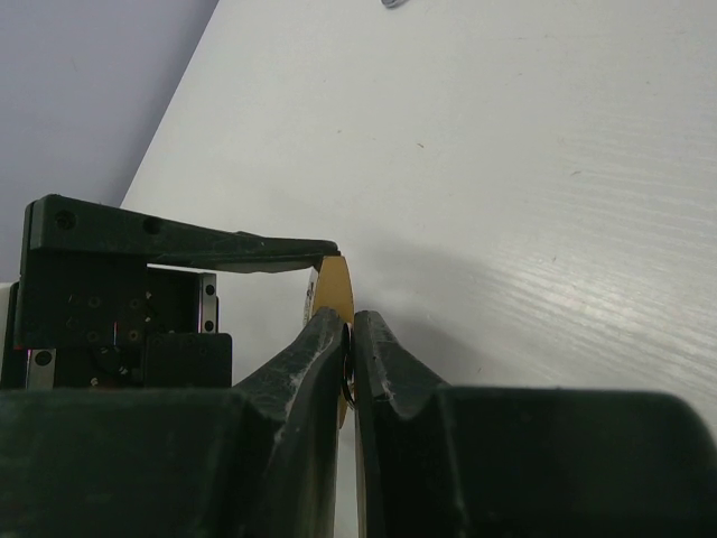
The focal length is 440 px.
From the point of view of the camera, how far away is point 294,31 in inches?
18.42

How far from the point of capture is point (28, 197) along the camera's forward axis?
61.3 centimetres

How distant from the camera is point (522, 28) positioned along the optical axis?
274 mm

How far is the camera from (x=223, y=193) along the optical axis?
1.504 feet

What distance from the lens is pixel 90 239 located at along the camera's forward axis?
0.18 metres

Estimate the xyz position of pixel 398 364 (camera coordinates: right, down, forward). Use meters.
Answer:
(0.009, 0.021, 0.095)

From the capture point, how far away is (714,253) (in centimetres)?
17.7

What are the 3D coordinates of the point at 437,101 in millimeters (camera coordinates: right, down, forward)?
(56, -113, 302)

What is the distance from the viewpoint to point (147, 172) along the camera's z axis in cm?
62.4

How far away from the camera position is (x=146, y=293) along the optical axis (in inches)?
8.25

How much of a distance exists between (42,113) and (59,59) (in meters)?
0.08

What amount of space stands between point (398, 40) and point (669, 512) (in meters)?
0.38

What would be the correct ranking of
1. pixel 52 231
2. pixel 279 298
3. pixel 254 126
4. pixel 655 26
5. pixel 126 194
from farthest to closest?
pixel 126 194, pixel 254 126, pixel 279 298, pixel 655 26, pixel 52 231

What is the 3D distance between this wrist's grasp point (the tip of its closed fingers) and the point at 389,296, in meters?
0.13

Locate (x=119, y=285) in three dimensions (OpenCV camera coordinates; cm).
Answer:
(-10.8, 0.9, 20.0)

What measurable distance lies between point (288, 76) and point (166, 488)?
1.534 feet

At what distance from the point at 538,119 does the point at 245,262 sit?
7.08 inches

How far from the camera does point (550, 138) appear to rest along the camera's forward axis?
239 millimetres

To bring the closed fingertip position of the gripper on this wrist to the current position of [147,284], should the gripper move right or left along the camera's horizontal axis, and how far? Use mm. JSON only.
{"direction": "left", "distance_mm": 98}

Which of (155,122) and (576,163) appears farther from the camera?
(155,122)

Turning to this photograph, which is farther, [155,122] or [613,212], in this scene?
[155,122]

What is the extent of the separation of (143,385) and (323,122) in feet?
0.85

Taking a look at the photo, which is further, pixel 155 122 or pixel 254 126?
pixel 155 122

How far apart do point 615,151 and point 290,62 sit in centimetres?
34.4

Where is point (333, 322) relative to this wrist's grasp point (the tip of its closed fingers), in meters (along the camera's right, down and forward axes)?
(-0.004, -0.002, -0.019)

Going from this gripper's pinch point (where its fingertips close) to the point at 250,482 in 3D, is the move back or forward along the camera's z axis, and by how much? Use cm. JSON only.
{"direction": "back", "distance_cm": 10.7}

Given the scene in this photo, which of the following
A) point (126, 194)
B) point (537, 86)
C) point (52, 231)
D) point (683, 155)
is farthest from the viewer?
point (126, 194)
